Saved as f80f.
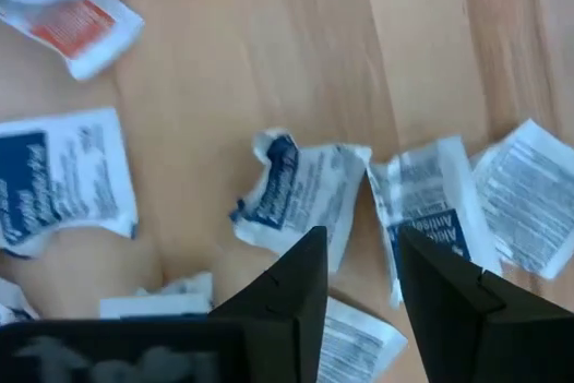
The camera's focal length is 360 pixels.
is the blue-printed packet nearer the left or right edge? left
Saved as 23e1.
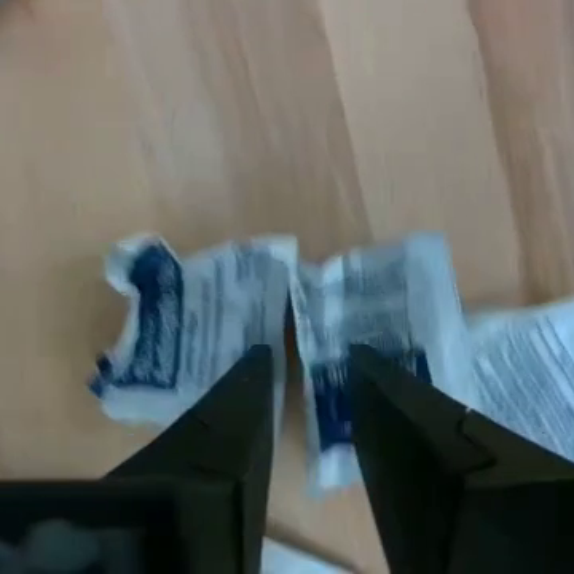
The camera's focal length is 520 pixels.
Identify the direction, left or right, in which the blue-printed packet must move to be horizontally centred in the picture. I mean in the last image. left
